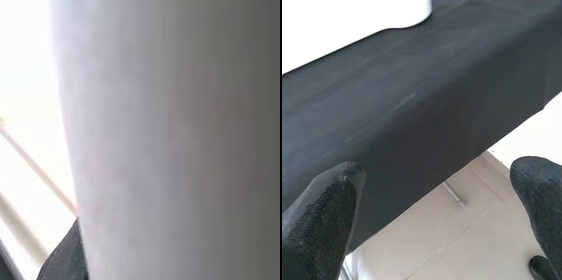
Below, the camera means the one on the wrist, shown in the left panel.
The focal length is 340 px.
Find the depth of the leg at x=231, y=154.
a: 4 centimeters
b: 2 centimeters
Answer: a
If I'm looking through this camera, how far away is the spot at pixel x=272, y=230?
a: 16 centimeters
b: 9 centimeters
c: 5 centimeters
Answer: c
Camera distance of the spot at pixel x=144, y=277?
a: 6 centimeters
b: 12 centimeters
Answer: a
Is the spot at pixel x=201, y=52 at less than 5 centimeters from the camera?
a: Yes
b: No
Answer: a
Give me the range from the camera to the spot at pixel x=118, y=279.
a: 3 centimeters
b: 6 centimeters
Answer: b
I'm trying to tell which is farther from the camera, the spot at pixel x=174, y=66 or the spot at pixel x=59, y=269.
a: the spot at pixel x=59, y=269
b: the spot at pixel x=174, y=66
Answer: a
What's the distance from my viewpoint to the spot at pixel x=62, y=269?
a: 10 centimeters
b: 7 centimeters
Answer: b
